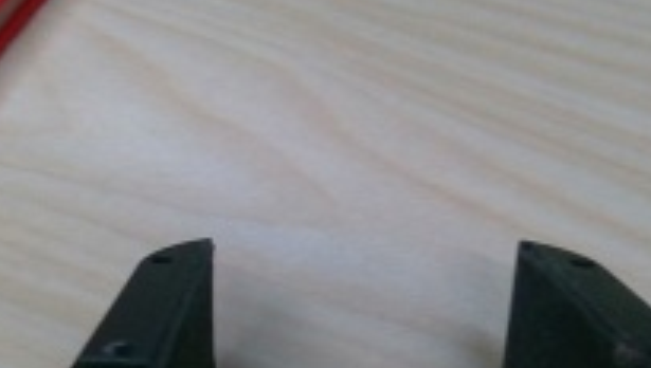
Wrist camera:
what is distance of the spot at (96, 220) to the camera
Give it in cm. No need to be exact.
Around 12 centimeters.
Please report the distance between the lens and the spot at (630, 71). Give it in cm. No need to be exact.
15 centimeters or so.
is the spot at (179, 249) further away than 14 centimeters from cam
No.
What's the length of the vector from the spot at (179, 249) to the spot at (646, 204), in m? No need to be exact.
Looks like 0.09 meters.
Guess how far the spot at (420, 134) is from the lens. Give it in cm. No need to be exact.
The depth is 14 centimeters.
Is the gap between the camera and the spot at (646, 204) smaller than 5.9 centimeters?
No.
